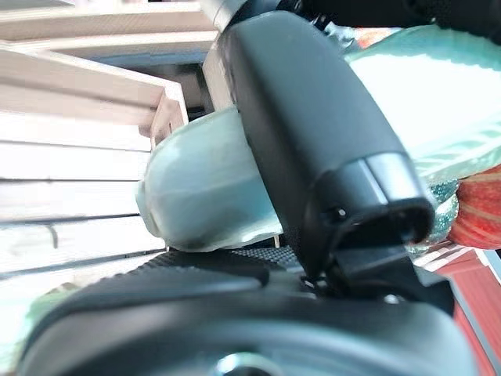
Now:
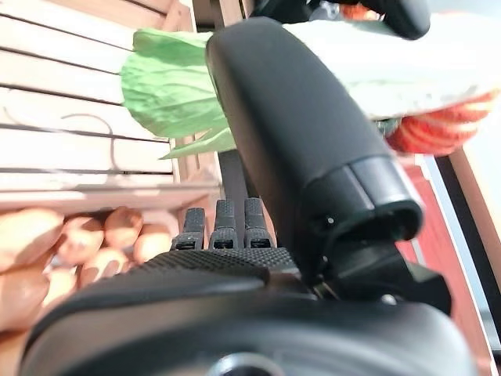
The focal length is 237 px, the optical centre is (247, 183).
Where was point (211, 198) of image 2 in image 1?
hidden
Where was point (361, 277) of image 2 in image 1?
on the gripper
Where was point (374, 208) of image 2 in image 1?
on the gripper
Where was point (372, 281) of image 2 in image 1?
on the gripper
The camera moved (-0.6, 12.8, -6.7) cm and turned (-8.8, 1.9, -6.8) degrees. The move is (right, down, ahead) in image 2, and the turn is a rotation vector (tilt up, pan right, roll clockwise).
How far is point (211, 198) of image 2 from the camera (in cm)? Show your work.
In image 1: hidden, so can't triangulate
Depth ≈ 38.0 cm
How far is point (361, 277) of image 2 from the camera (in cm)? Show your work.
In image 1: it moves with the camera, so can't triangulate
Depth ≈ 5.6 cm
